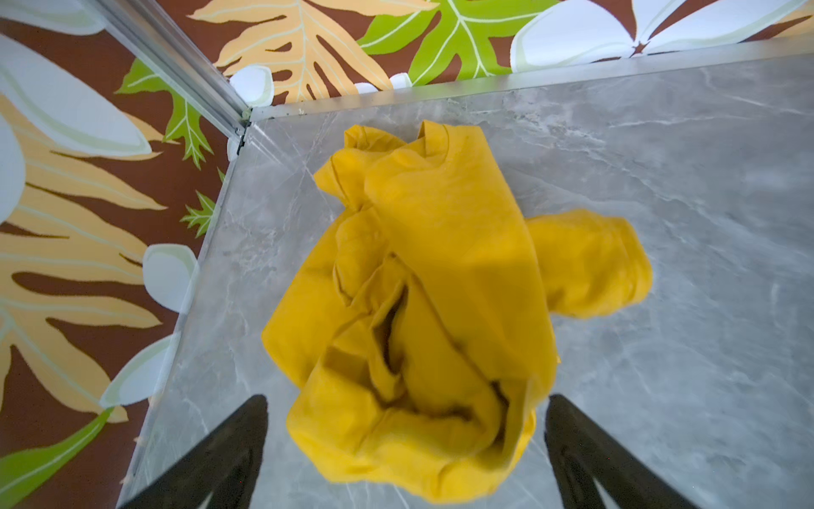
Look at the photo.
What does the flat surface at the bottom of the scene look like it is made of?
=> It looks like grey marble or a marble-patterned material.
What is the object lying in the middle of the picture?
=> A crumpled yellow cloth or garment
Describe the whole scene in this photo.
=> A crumpled yellow piece of fabric lies on a grey, marble-patterned surface. Behind it and to the left are brown panels decorated with large leaves and white petals, joined by a metallic strip at the corner. Two dark gripper fingers reach in from the bottom edge.
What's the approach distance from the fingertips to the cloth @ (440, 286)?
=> About 4.4 cm
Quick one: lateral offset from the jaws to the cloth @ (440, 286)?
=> Right by 1.7 cm
